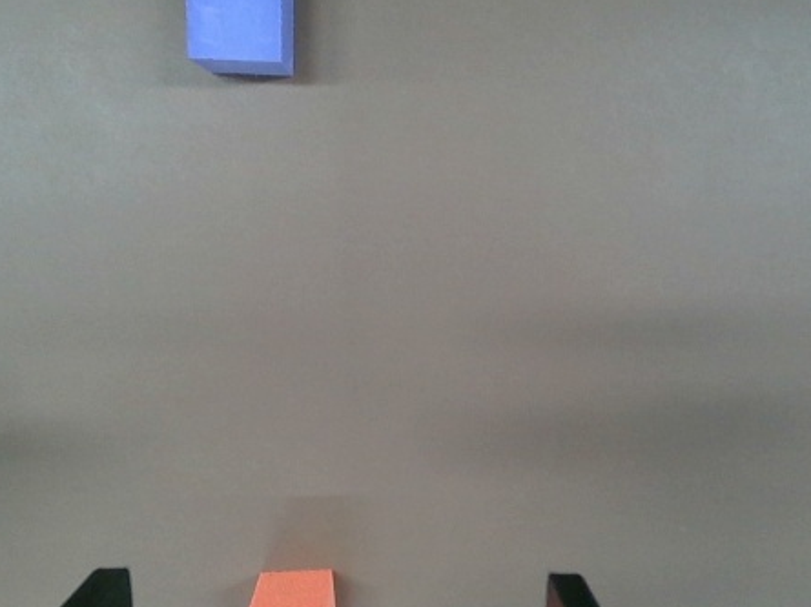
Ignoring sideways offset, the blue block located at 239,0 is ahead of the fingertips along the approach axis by 12 in.
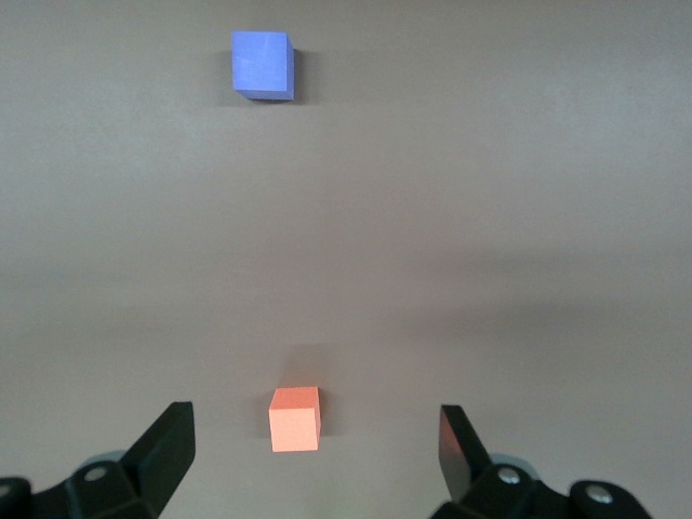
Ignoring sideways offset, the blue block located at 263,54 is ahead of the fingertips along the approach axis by 12 in.
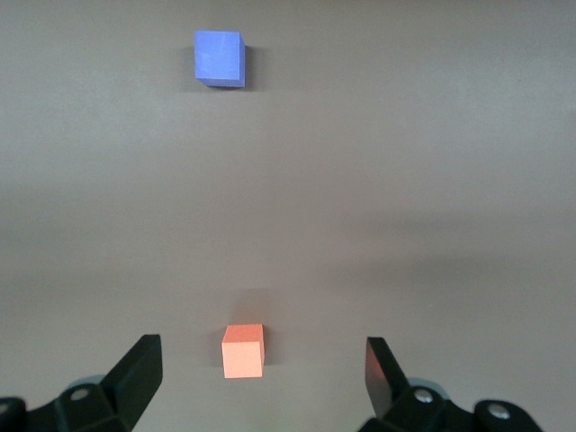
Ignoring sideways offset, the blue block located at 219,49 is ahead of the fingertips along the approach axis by 13 in.
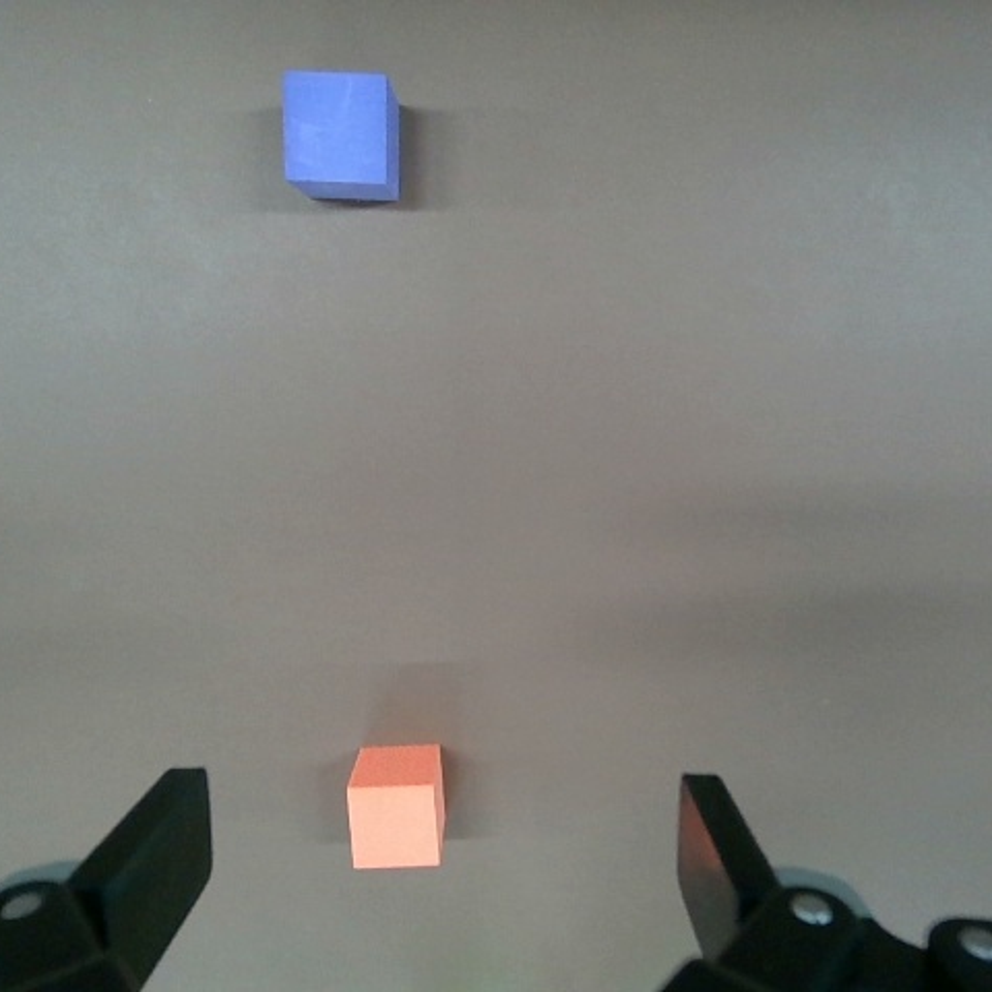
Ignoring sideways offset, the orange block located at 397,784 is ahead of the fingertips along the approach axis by 14 in.
